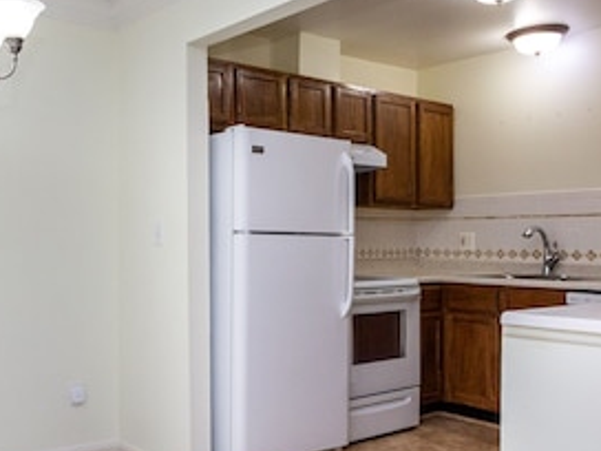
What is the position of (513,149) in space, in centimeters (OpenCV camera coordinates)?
(140, -50, 535)

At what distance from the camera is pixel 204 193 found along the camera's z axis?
345 centimetres

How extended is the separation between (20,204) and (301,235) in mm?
1425

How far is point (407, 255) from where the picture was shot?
5.71 metres

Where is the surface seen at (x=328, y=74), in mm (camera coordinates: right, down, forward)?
(138, -933, 4644)

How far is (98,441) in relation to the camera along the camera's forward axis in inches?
145

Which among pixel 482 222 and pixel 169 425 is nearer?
pixel 169 425

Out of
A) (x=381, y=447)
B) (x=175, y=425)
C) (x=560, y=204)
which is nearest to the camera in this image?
(x=175, y=425)

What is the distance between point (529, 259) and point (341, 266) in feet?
6.23

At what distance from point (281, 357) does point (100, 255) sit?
112 centimetres

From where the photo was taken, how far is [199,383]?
3.38 metres

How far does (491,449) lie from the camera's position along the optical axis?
4130 millimetres

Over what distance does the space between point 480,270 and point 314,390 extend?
2.15 metres

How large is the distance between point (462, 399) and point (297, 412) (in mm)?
1575

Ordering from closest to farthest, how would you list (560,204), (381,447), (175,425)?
(175,425) → (381,447) → (560,204)

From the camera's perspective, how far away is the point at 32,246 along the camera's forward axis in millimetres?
3434

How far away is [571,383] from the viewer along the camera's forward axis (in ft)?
6.69

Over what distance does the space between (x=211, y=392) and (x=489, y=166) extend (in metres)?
2.92

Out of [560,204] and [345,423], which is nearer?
[345,423]

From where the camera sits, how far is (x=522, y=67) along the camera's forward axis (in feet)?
17.5

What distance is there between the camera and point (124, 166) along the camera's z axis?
3.81m

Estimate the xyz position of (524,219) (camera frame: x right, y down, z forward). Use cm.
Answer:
(146, -2, 527)

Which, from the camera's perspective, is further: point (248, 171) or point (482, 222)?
point (482, 222)
